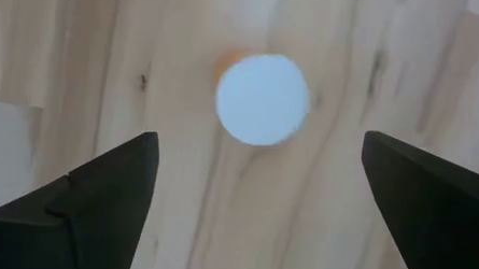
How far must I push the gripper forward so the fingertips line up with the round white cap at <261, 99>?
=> 5.7cm
